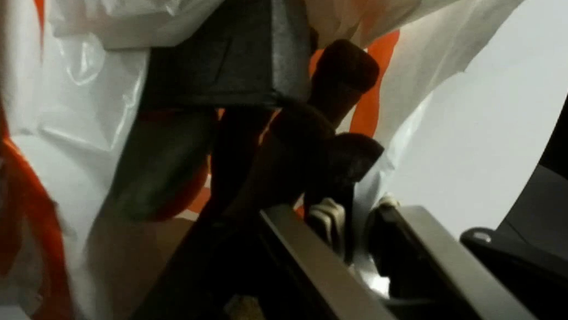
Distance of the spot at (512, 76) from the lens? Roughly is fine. 370 mm
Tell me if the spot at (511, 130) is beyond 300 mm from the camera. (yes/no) yes
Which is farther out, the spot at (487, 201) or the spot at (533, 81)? the spot at (487, 201)
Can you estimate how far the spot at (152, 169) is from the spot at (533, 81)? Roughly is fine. 370 mm
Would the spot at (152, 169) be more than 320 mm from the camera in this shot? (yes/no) no
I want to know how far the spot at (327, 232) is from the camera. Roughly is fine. 124 mm
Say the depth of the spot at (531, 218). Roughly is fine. 937 mm
